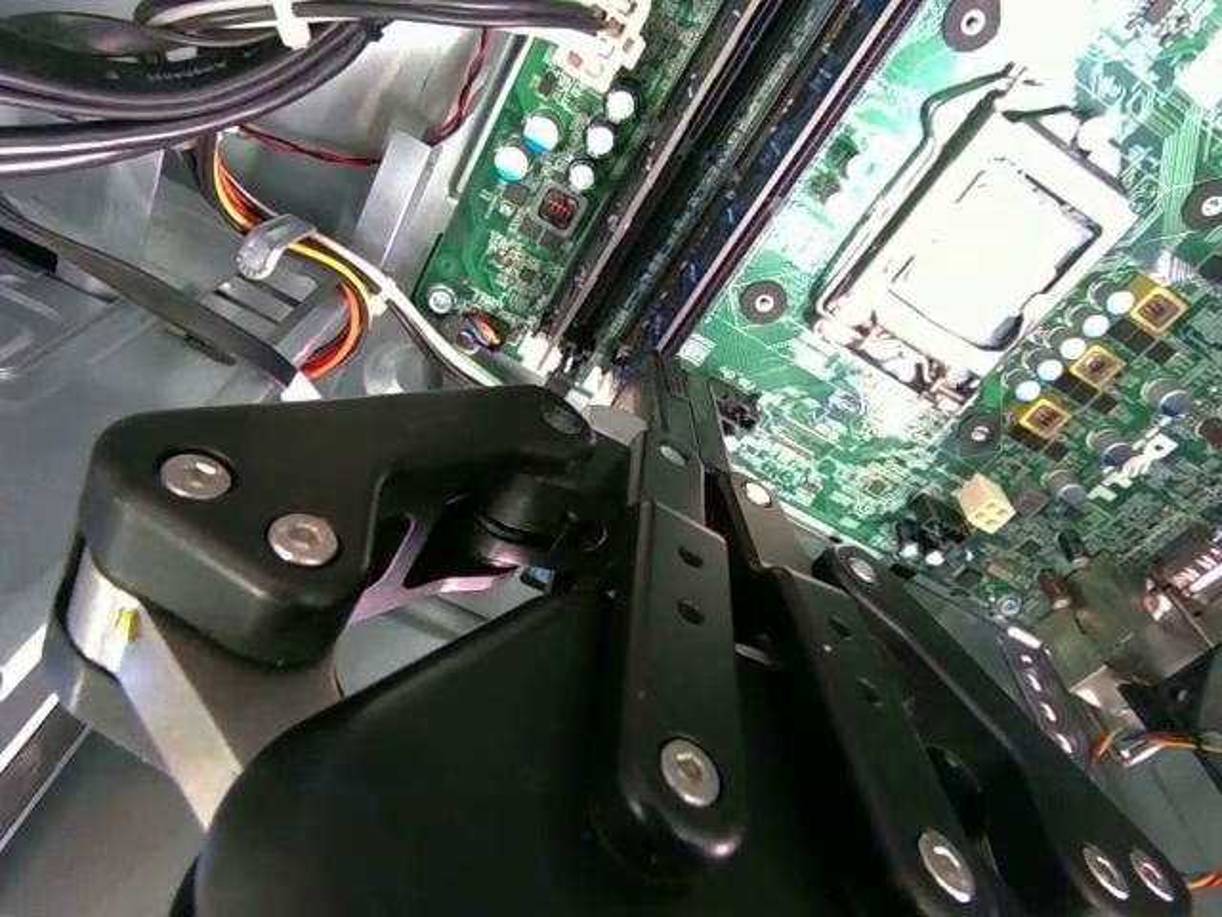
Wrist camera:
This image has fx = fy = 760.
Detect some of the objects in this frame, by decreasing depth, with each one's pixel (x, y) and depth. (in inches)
white plastic connector: [986, 507]; 8.5 in
green motherboard: [976, 341]; 7.7 in
green motherboard: [508, 247]; 7.7 in
white plastic connector: [537, 354]; 7.6 in
white plastic connector: [594, 60]; 5.8 in
black cable bundle: [178, 73]; 4.8 in

